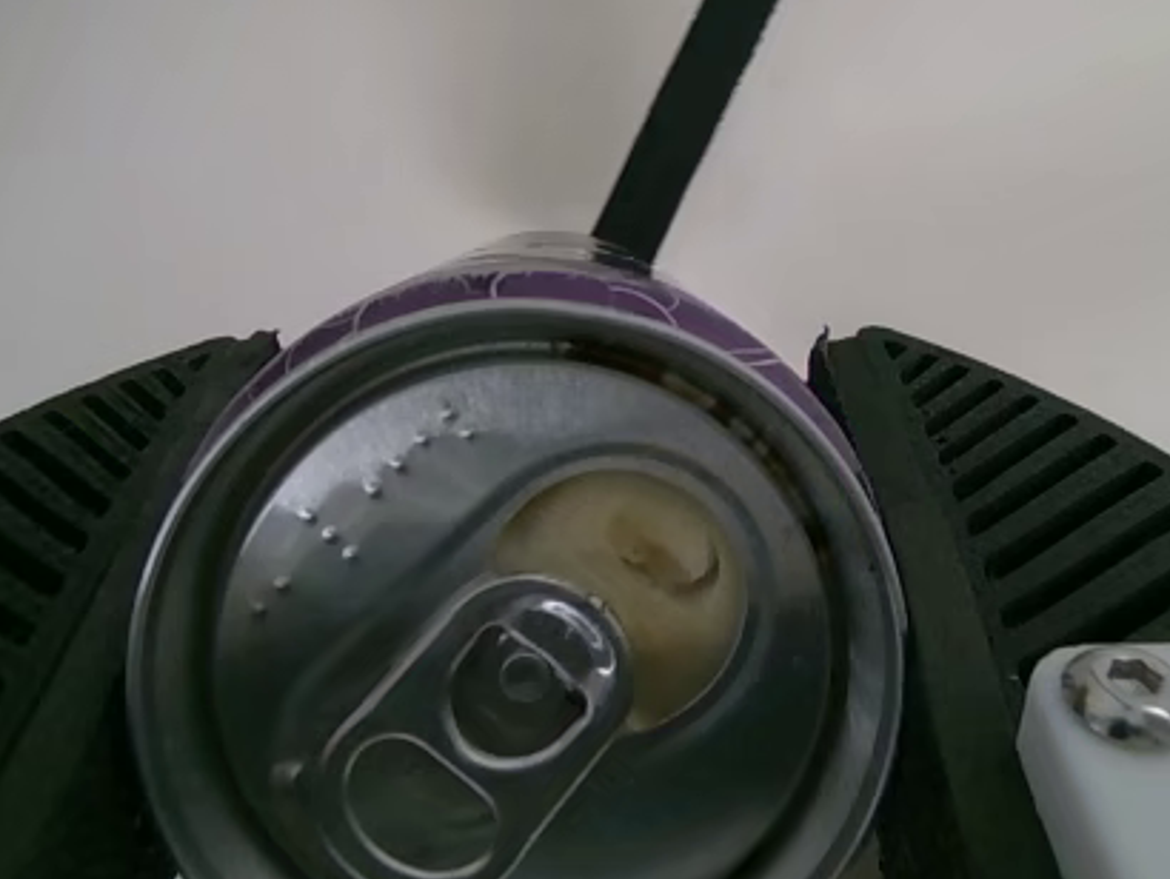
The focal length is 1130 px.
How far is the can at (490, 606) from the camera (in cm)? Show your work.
Actual span ≈ 5.5 cm
Edges: (138, 606), (900, 606)
Span in pixels = 900 - 138 = 762 px
Distance = focal length * actual span / span in pixels = 1130 * 5.5 / 762 = 8.2 cm
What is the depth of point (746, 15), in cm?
30.1
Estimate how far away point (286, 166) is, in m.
0.289
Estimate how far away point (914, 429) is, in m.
0.099
